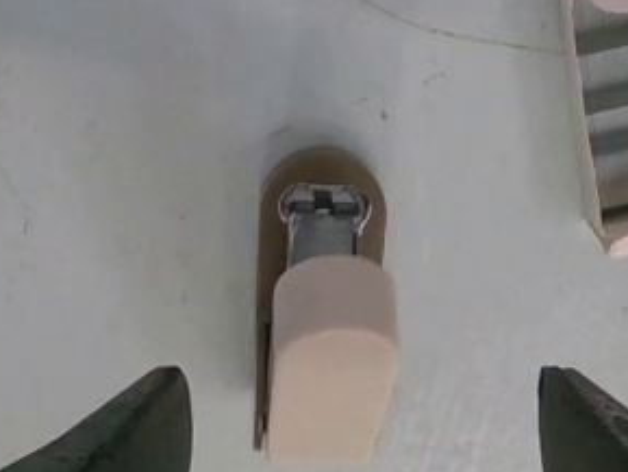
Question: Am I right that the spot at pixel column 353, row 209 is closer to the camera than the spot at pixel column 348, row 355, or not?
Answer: No.

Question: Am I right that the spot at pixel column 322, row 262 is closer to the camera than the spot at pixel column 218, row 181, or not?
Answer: Yes.

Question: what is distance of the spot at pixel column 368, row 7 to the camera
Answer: 19.6 cm.

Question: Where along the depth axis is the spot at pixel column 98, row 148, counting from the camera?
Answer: 20.3 cm.

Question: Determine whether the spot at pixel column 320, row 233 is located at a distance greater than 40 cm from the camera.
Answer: No.

